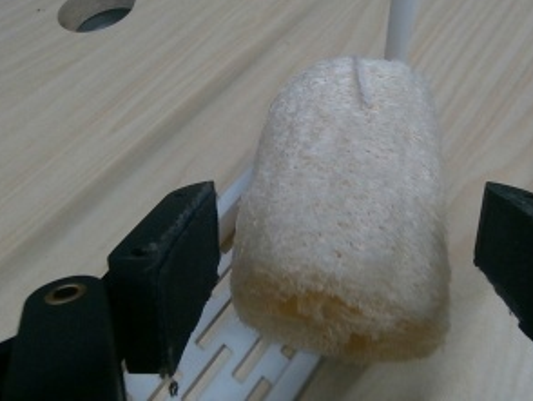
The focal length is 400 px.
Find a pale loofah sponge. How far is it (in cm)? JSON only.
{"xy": [341, 274], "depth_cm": 9.4}
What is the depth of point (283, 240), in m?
0.097
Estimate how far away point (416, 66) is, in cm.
21.6
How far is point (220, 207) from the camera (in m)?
0.162
